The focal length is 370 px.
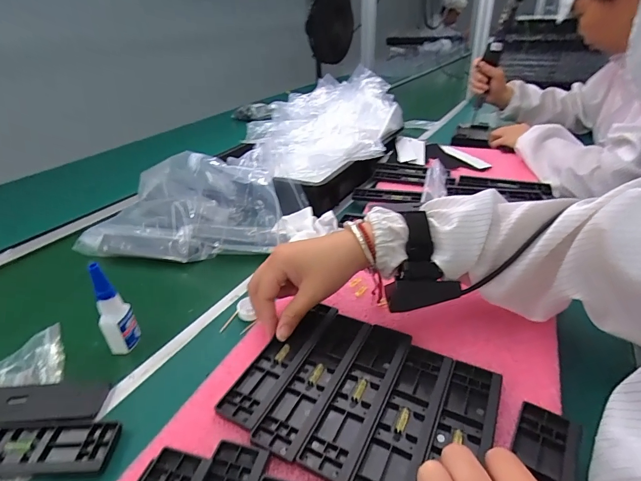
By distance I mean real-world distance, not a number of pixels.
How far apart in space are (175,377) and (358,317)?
0.202 m

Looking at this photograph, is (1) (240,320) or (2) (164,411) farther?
(1) (240,320)

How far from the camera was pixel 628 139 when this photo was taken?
0.615m

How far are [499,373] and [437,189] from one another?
387mm

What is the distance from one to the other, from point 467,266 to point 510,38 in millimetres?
1561

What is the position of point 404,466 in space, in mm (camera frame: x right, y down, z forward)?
(62, 167, 276)

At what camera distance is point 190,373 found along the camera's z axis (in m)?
0.390

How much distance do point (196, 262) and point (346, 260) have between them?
30.9 centimetres

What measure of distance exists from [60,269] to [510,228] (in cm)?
63.4

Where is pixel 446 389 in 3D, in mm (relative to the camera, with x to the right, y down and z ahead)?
(110, 130, 327)

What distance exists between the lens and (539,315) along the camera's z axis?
0.377 m

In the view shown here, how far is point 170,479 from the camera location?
0.872 ft

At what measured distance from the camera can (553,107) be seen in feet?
3.352

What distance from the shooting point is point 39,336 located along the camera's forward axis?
41.9 cm

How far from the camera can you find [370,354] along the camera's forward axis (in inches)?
14.26

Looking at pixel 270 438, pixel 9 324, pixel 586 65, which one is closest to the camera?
pixel 270 438

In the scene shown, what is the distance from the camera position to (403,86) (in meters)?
1.933

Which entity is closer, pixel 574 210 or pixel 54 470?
pixel 54 470

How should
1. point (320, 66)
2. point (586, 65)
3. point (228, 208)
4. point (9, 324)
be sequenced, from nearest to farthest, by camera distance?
point (9, 324) → point (228, 208) → point (586, 65) → point (320, 66)

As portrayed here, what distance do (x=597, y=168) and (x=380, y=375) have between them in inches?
21.99

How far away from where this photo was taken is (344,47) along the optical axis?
2.584 meters

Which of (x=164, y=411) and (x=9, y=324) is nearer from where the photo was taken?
(x=164, y=411)

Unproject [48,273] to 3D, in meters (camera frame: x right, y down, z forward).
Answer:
(-0.420, 0.050, 0.578)
